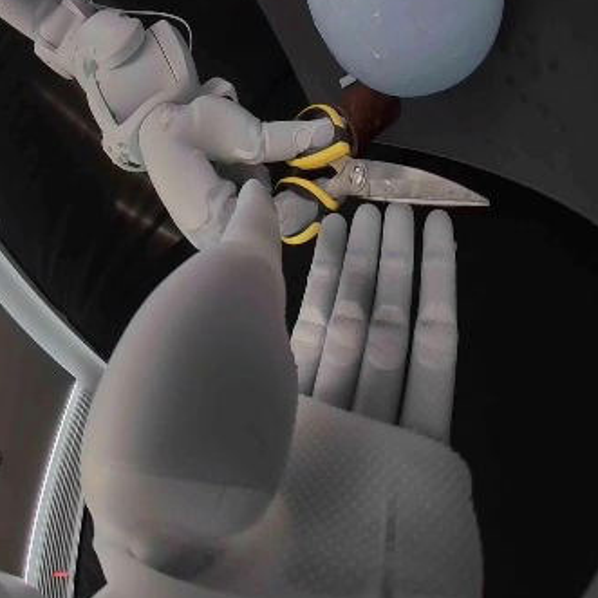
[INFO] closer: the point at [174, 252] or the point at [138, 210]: the point at [138, 210]
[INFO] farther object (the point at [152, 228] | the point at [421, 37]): the point at [152, 228]
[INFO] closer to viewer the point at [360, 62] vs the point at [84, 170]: the point at [360, 62]
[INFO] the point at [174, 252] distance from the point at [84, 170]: 59.1cm
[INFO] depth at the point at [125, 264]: 110.9cm
